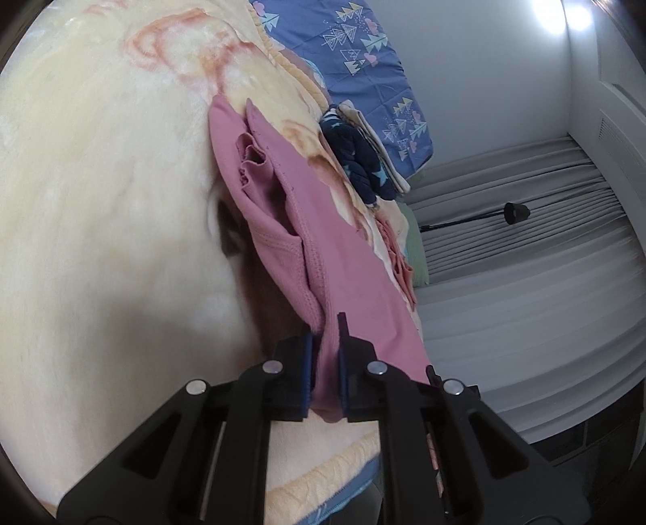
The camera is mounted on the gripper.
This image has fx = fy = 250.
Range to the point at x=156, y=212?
11.4 centimetres.
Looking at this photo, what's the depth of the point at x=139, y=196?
10.5 centimetres.
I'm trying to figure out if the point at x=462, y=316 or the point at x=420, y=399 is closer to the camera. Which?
The point at x=420, y=399.
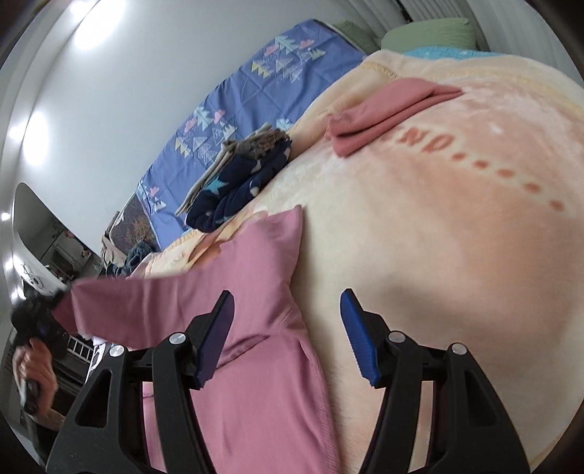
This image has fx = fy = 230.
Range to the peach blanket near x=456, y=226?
11.5 centimetres.
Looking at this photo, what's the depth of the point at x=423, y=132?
17.5 centimetres.
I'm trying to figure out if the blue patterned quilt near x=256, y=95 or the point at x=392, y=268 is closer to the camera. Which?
The point at x=392, y=268.
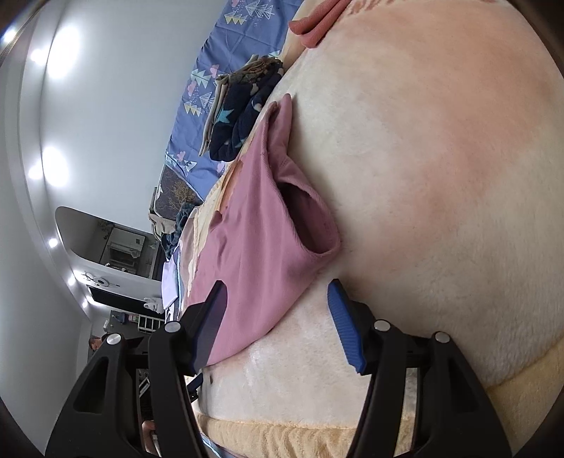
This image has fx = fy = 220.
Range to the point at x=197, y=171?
122.7 centimetres.
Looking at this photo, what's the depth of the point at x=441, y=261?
6.8 centimetres.
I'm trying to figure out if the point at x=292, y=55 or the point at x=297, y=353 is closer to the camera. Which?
The point at x=297, y=353.
